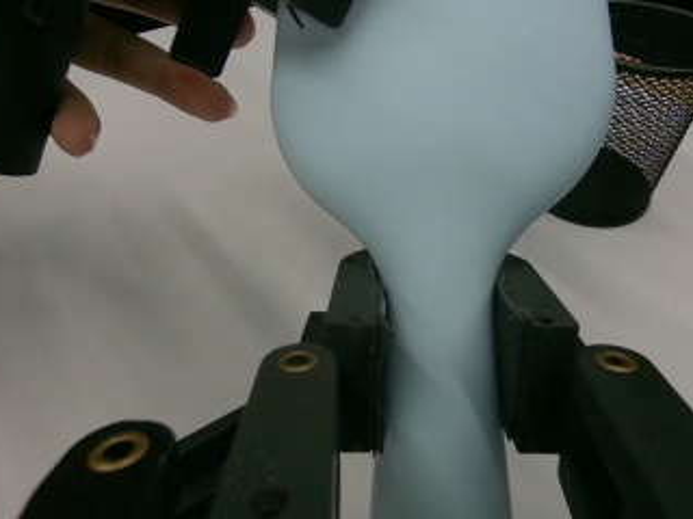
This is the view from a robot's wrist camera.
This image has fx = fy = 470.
At what distance from the camera does point (642, 180) appear? (in mm) Digits only. 247
Please tell me the depth of point (403, 128) as seen from the camera. (in mm) Digits only. 69
Where along the depth axis is point (512, 104), counting from the camera? (in mm) Digits only. 68
Camera-to-point (527, 22) range? (in mm) Digits only. 68
Depth to point (403, 83), please. (in mm) Digits only. 69
In this picture, how far from the camera is point (596, 388)? (in mm) Digits only. 61
How far away from the viewer does point (564, 429) sit? (in mm) Digits only. 72
